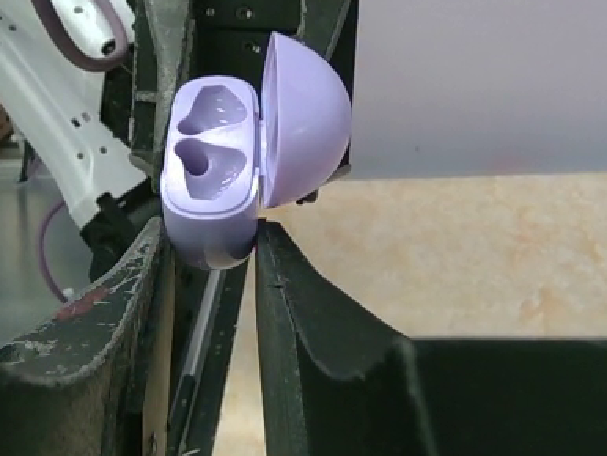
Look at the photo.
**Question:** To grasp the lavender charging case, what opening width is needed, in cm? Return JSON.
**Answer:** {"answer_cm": 4.8}

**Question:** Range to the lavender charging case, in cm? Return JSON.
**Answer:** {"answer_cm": 13.1}

